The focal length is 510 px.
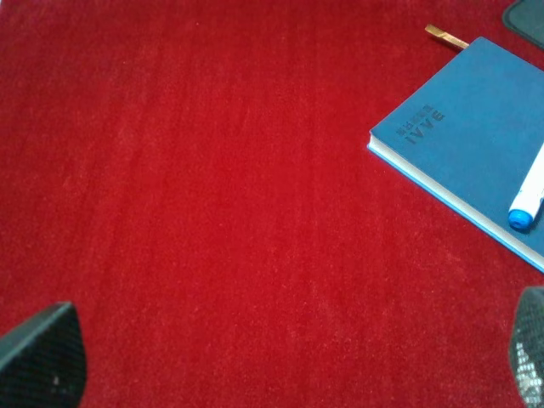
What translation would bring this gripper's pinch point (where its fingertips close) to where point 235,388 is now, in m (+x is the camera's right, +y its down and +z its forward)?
(-0.029, 0.084, 0.202)

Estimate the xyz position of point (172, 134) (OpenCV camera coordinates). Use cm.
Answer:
(-8.8, -6.1, 43.0)

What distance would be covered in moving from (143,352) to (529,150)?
0.313m

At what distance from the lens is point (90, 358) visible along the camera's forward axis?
95 mm

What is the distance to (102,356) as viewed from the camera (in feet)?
0.327

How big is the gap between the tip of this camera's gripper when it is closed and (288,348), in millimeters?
222

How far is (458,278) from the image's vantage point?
1.177ft

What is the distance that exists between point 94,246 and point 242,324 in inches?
4.91

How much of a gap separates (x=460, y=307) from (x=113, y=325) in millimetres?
289

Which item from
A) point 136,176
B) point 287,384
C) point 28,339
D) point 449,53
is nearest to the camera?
point 28,339

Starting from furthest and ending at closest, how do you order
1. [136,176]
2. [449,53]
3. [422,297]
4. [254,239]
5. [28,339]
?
1. [449,53]
2. [136,176]
3. [254,239]
4. [422,297]
5. [28,339]

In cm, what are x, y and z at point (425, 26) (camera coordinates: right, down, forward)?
(13.8, -16.9, 48.6)

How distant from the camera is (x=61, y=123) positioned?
1.437 feet

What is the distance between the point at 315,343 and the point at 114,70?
0.995 ft

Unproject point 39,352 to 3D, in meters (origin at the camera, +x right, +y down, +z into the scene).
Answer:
(-0.043, 0.026, 0.093)

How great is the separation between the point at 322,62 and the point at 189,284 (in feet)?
0.774

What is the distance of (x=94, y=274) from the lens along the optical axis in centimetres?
36.7

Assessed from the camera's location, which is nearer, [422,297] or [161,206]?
[422,297]

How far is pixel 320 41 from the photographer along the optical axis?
0.481 meters

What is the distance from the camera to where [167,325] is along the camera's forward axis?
34.7 centimetres

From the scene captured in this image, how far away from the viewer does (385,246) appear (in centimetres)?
37.3

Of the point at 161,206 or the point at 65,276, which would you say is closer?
the point at 65,276

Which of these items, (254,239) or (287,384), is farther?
(254,239)

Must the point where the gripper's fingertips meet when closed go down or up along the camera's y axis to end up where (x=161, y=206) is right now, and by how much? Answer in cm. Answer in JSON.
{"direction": "up", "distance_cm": 3.0}

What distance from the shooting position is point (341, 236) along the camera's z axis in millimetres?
377

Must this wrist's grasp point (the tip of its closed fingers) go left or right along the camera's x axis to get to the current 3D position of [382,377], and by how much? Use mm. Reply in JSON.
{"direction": "right", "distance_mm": 63}

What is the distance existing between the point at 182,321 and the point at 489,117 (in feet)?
0.914
